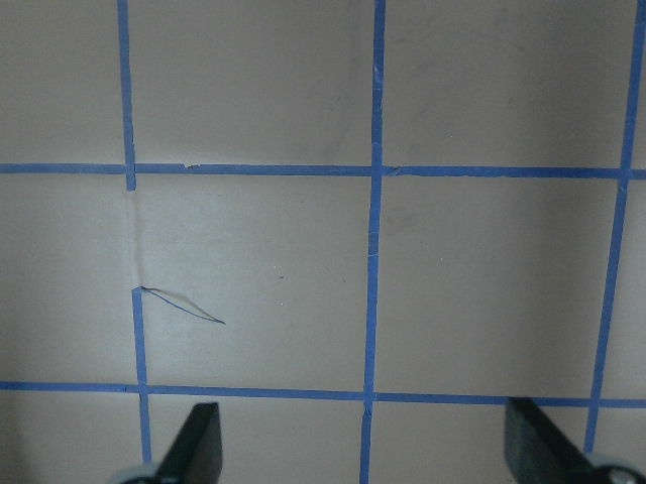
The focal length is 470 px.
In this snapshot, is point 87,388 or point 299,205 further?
point 87,388

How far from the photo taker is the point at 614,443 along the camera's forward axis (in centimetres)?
50.5

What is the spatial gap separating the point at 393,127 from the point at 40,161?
356 mm

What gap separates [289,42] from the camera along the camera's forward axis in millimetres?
443

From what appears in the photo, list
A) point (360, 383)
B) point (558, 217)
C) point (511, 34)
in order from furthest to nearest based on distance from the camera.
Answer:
1. point (360, 383)
2. point (558, 217)
3. point (511, 34)

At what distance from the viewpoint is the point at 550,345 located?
487mm

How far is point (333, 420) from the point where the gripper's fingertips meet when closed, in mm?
379

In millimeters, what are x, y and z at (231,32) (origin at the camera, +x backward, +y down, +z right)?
(-444, -198, -88)

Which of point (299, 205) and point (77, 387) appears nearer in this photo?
point (299, 205)

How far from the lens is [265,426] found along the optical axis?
518 millimetres

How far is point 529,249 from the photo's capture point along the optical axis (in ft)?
1.54

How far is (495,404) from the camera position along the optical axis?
1.647 ft

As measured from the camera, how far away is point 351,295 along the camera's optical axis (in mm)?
486

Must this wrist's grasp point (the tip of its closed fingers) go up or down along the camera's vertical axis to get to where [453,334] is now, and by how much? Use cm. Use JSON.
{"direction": "down", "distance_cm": 3.9}

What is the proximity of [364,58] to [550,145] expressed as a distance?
196mm

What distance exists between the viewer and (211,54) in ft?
1.47

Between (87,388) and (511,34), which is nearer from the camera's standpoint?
(511,34)

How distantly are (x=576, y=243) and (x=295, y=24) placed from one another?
13.67 inches

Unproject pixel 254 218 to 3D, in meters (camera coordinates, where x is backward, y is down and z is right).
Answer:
(-0.475, -0.024, -0.071)

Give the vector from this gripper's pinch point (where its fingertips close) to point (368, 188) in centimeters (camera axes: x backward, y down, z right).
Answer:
(-30.5, -11.1, 3.2)

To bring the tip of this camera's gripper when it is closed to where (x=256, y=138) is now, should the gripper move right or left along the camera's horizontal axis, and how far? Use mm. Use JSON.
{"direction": "left", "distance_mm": 79}

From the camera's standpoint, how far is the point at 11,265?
0.50 m

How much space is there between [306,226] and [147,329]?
20.4 centimetres

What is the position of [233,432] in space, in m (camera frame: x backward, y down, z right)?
(-0.520, 0.211, -0.101)

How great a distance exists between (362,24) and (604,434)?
49.3cm

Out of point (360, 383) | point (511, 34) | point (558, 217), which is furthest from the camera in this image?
point (360, 383)

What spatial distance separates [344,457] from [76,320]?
0.33 metres
